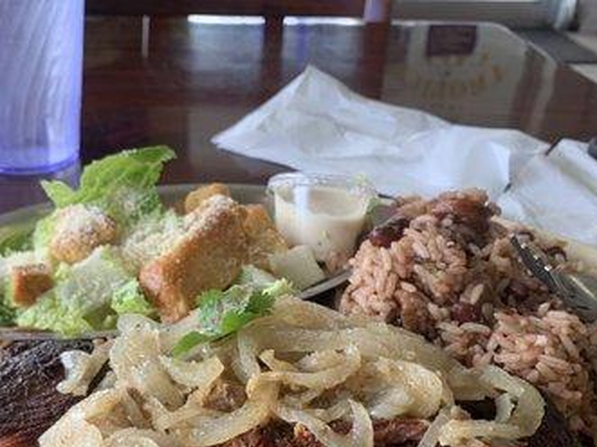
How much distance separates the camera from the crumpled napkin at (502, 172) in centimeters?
Its depth is about 59.4 centimeters.
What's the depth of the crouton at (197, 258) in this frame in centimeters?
It's roughly 48.1 centimeters from the lens.
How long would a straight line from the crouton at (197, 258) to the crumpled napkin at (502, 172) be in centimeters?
About 18.5 centimeters.
